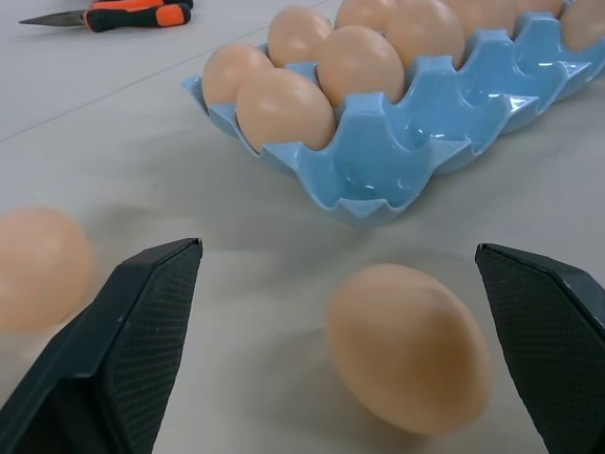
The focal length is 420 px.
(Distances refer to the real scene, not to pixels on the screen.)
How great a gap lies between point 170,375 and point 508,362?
0.069 metres

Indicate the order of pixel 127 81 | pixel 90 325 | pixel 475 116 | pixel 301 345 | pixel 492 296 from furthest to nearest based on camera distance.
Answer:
1. pixel 127 81
2. pixel 475 116
3. pixel 301 345
4. pixel 492 296
5. pixel 90 325

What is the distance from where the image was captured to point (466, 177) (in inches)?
7.88

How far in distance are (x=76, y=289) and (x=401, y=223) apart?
0.430 feet

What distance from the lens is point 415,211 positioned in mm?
186

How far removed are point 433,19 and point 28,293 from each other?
0.203 m

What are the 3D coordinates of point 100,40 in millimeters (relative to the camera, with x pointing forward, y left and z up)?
(418, 204, 189)

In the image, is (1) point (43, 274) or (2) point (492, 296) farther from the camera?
(1) point (43, 274)

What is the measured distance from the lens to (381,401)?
0.325ft

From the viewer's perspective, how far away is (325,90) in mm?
189

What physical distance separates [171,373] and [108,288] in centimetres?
2.3

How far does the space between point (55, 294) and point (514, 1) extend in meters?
0.268

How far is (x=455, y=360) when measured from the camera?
0.095 m

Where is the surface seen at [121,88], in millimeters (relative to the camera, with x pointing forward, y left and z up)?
(321, 140, 107)

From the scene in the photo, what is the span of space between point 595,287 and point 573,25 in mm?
226

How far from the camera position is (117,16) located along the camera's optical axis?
40.0cm

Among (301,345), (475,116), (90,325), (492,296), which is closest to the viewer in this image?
(90,325)

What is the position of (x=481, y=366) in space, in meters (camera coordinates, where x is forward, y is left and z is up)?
(0.098, -0.043, -0.034)

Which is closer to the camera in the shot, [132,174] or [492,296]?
[492,296]

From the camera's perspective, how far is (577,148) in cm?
20.8

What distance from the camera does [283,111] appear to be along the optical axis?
0.173 meters

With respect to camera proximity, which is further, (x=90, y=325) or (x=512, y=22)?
(x=512, y=22)

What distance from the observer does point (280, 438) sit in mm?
114
